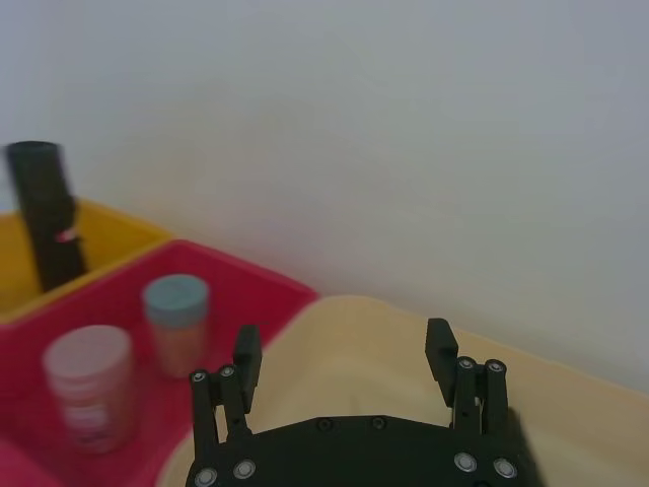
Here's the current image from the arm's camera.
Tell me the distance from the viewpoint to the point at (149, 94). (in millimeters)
457
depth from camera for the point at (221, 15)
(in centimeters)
38.4
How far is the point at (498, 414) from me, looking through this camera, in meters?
0.127
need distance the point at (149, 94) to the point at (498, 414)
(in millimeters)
476
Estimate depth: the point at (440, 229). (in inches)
14.7
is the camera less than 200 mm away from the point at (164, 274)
no
